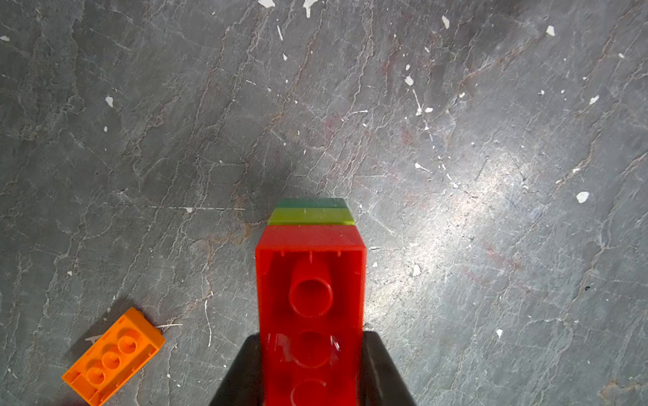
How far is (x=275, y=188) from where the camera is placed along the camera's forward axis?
0.185 metres

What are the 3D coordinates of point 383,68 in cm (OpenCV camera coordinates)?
(3.5, -7.4, 17.2)

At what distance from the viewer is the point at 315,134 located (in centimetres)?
17.9

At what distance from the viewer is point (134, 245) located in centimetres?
19.0

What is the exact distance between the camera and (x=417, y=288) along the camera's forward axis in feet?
0.657

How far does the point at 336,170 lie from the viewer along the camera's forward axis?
0.601ft

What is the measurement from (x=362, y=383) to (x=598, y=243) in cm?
19.7

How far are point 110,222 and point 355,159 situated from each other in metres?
0.163

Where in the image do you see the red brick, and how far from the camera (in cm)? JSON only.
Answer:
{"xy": [311, 282], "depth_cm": 8.3}

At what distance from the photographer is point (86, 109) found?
17.2 centimetres

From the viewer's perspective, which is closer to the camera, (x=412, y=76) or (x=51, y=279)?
(x=412, y=76)

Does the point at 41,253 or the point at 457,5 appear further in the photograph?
the point at 41,253

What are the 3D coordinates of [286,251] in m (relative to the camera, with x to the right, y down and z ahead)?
(-0.011, 0.013, 0.084)

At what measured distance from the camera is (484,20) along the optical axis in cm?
16.8

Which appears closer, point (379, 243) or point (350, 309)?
point (350, 309)

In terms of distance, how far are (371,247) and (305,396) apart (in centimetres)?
11.5

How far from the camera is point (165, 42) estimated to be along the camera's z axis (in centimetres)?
16.6

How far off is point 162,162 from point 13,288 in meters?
0.137
